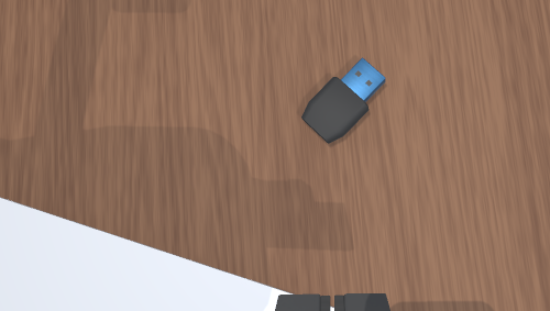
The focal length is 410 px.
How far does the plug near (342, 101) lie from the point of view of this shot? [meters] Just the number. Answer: 0.149
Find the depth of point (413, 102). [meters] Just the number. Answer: 0.150
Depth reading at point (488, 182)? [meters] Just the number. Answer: 0.139
